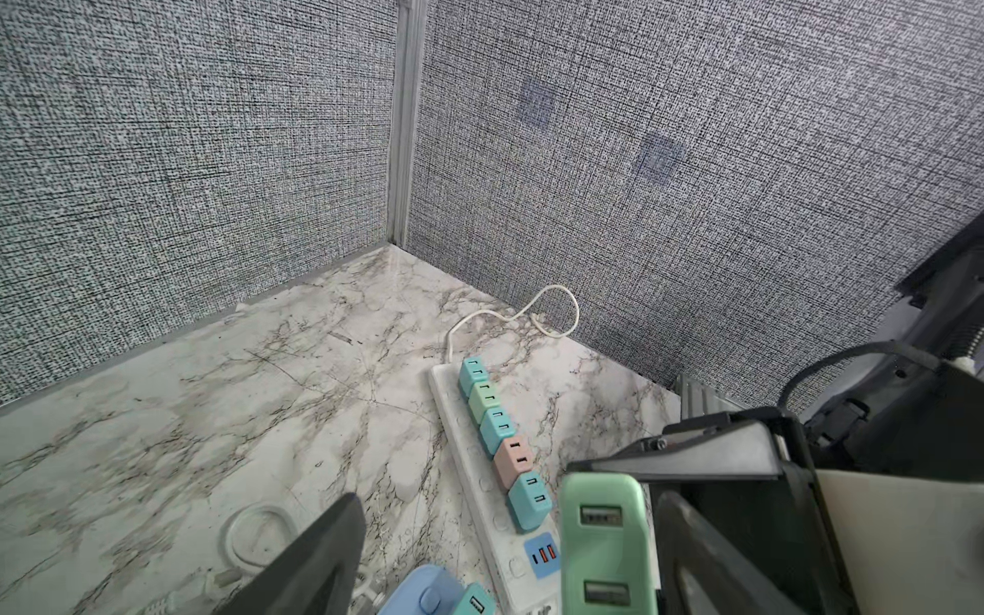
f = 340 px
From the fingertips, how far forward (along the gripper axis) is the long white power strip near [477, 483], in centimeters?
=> Close to 20.3 cm.
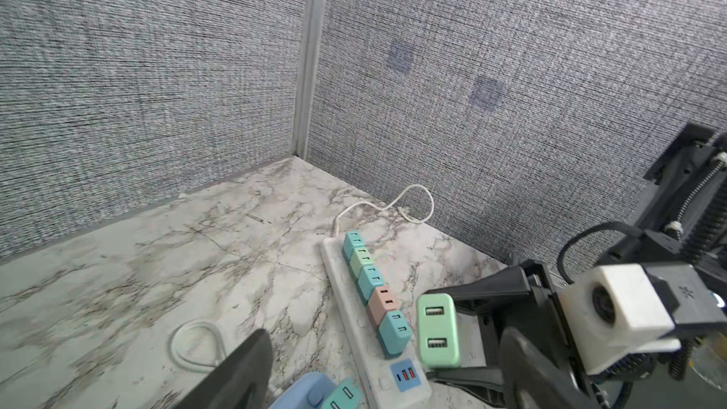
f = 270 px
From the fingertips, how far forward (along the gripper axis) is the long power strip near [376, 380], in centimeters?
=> Close to 13.7 cm.
